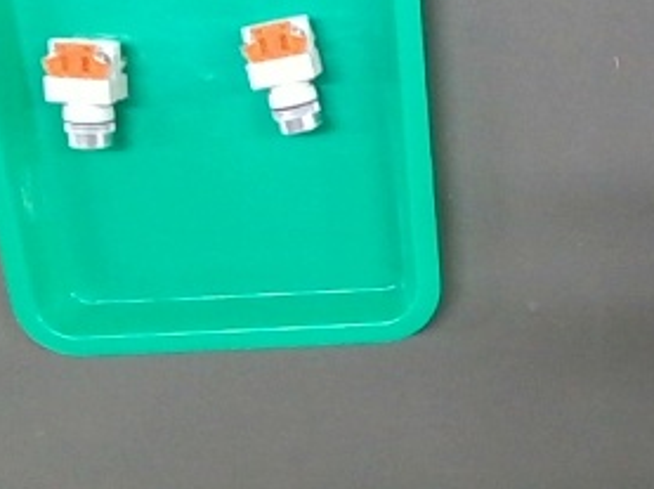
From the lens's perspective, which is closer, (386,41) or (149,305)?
(386,41)

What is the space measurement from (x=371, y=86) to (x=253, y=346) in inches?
6.92

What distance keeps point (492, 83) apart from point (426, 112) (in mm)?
50

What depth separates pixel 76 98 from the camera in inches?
21.55

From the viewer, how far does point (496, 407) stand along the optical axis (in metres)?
0.597

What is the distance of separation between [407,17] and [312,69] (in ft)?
0.201

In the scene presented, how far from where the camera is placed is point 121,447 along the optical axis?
65.1cm

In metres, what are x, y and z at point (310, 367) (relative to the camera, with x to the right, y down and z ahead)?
(-0.009, 0.080, 0.610)

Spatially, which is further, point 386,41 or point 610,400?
point 610,400

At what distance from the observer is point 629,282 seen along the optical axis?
555 millimetres

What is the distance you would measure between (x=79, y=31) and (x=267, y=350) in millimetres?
226

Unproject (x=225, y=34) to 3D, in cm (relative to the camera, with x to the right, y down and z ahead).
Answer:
(-5.8, -12.3, 55.3)

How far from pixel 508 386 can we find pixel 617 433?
80 millimetres

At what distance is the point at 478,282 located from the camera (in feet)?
1.878

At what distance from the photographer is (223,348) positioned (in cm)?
58.7

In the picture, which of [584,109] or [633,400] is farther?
[633,400]

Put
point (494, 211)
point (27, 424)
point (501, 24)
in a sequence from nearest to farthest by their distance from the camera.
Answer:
point (501, 24) < point (494, 211) < point (27, 424)

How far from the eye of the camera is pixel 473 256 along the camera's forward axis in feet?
1.864

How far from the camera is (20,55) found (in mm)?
575

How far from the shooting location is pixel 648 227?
543mm

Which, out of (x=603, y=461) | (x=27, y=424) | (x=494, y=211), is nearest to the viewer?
(x=494, y=211)

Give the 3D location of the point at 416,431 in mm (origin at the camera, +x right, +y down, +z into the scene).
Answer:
(61, 124, 611)

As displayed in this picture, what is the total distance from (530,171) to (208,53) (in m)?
0.203
